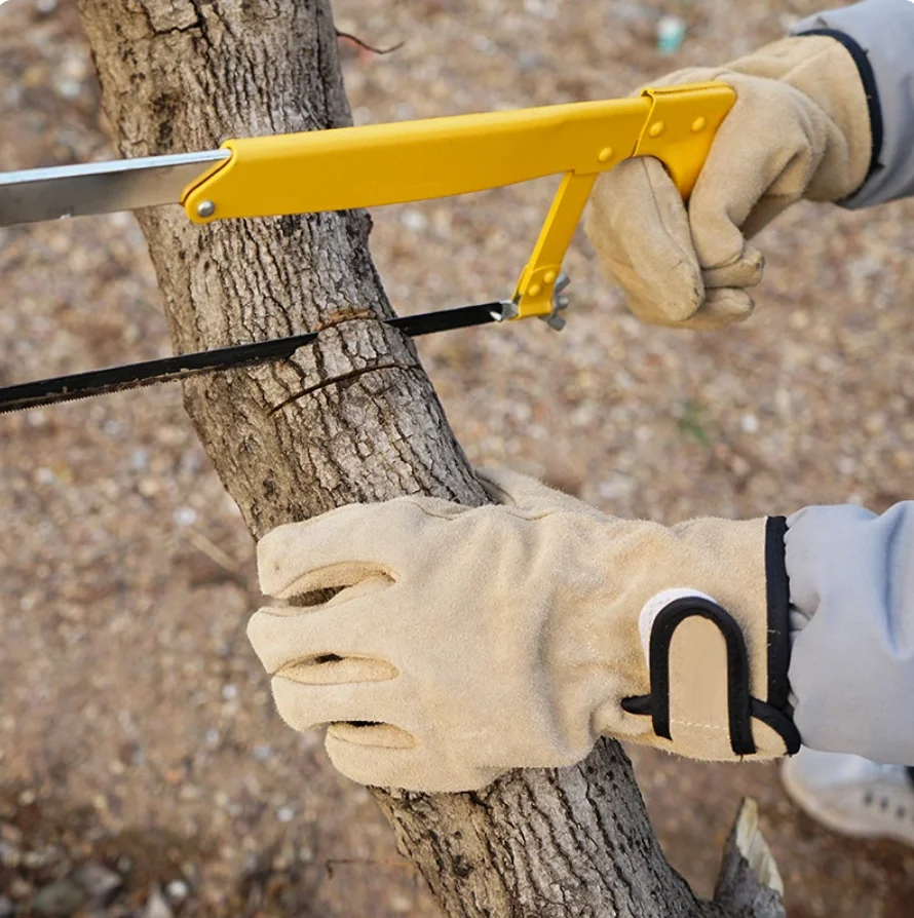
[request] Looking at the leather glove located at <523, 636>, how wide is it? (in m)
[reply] About 0.106 m
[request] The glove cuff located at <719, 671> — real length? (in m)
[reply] About 0.091 m
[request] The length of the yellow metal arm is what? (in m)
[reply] About 0.213 m
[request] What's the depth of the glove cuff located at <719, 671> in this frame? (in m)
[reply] About 0.524 m
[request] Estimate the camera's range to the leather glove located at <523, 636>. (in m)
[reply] About 0.530 m
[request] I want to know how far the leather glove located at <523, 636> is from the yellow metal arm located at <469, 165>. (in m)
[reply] About 0.192 m
